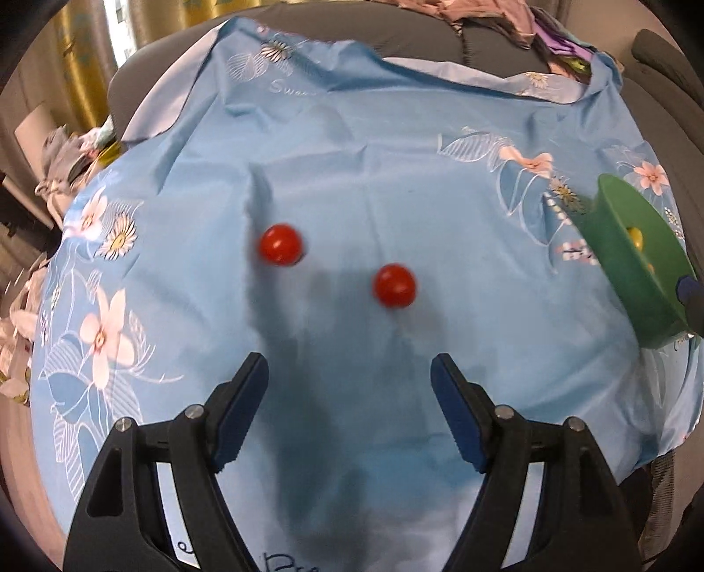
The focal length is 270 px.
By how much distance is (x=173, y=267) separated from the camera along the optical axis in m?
0.189

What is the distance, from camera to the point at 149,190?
23.5cm

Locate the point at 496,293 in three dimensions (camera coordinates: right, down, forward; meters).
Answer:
(0.110, 0.005, 0.188)

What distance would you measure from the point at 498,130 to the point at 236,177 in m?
0.375

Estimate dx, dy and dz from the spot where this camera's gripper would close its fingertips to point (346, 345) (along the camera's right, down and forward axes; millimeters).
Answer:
(-4, 2, 37)

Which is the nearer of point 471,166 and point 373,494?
point 373,494

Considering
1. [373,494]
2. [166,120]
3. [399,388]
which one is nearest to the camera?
[373,494]

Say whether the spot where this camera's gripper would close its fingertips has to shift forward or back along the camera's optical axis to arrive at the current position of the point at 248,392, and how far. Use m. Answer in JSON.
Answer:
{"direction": "back", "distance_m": 0.041}

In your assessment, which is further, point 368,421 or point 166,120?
point 166,120

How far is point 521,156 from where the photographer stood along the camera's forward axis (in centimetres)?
28.3

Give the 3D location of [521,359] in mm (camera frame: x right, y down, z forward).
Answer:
(119, 51, 160)

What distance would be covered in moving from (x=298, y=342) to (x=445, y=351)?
9.5 centimetres

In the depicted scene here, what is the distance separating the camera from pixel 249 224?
0.179m

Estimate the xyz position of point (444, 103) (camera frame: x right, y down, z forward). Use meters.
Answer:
(0.159, -0.320, 0.371)

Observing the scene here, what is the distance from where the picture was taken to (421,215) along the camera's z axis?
0.228 metres

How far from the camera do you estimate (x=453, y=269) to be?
0.199m

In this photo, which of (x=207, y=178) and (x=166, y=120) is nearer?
(x=207, y=178)

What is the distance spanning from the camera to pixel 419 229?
0.220 m

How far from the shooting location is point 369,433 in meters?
0.139

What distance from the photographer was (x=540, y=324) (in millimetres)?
172

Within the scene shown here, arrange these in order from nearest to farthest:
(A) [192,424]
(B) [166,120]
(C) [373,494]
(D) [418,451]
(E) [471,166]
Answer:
(A) [192,424] < (C) [373,494] < (D) [418,451] < (E) [471,166] < (B) [166,120]

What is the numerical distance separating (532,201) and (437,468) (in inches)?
9.74

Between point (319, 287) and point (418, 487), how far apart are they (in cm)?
14.2

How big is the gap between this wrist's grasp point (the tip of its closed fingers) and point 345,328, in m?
0.044

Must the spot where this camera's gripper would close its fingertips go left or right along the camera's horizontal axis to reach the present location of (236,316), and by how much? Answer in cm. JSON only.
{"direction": "left", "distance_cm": 6.6}

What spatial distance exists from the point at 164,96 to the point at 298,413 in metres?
0.546

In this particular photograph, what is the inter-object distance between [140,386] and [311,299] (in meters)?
0.146
